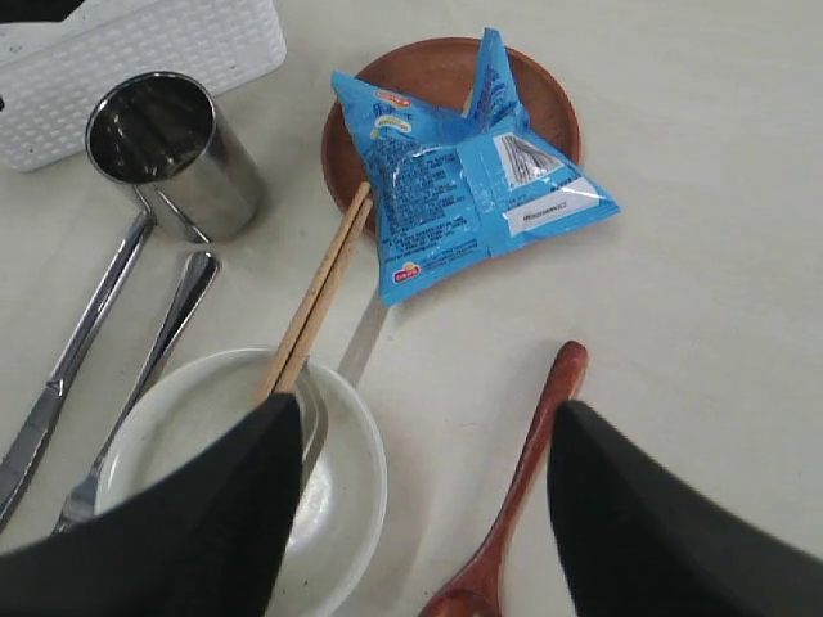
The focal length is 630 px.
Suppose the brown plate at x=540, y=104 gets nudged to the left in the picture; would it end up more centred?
yes
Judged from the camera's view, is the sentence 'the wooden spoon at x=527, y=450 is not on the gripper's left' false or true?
true
